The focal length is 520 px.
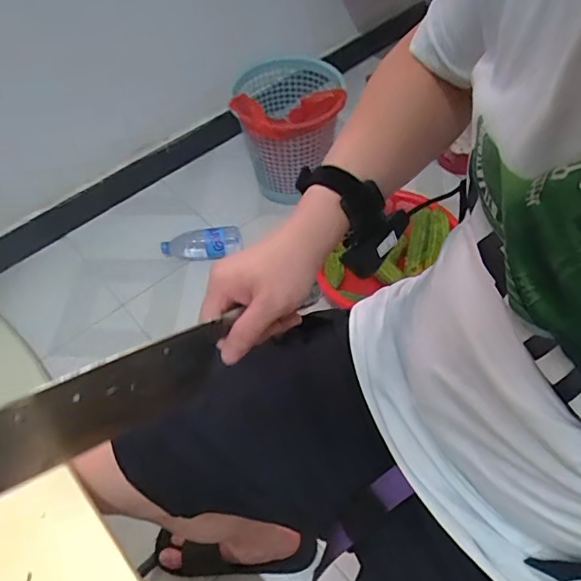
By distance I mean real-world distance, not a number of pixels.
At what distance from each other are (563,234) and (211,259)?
1.01 meters

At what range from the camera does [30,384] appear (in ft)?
3.61

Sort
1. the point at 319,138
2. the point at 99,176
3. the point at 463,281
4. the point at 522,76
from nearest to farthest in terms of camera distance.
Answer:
the point at 522,76, the point at 463,281, the point at 319,138, the point at 99,176

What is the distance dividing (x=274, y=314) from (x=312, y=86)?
991mm

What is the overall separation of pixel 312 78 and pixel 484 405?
1048 millimetres

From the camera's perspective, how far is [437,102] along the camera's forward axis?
43.3cm

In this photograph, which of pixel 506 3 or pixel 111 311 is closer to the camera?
pixel 506 3

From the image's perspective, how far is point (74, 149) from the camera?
113.0cm

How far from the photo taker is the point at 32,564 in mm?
450

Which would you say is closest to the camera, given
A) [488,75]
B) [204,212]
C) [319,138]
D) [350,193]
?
[488,75]

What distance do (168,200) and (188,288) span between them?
33.2 cm

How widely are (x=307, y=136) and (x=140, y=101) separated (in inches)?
14.14

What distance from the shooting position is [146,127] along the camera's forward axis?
119.6cm

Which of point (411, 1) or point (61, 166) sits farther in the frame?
point (411, 1)

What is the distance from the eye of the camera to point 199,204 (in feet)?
4.87

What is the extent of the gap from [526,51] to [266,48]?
3.687ft

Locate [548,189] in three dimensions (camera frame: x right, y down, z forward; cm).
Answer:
(12.6, -5.0, 25.4)

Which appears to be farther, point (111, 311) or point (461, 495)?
point (111, 311)

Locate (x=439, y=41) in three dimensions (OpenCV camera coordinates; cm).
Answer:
(10.9, -18.3, 37.9)

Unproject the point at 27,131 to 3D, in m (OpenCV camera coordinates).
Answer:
(-0.494, -0.299, 0.975)

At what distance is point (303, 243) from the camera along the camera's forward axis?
1.357 ft

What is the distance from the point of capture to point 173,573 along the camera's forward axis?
2.840 ft

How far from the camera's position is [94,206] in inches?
50.08
